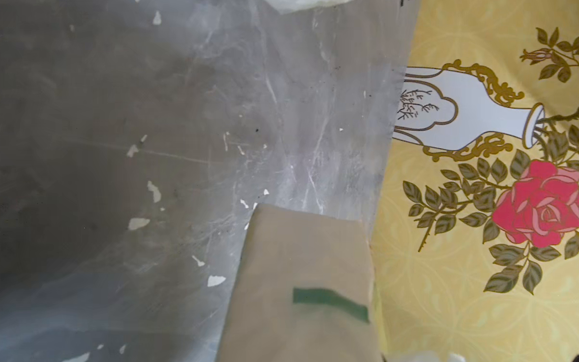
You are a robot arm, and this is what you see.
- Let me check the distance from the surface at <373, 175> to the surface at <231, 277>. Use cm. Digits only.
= 30.7
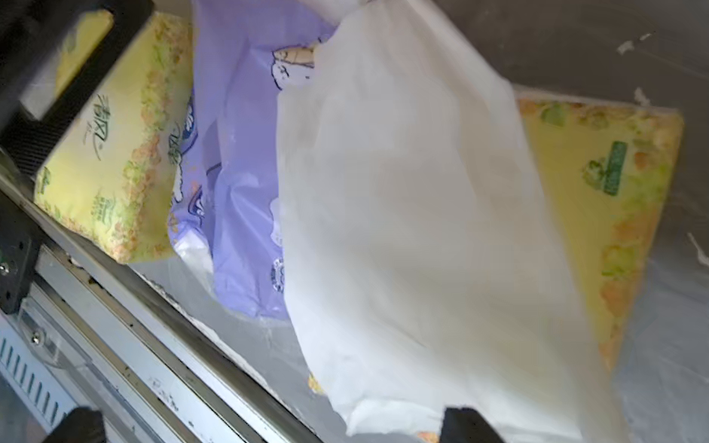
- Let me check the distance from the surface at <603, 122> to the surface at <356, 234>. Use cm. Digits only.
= 8.2
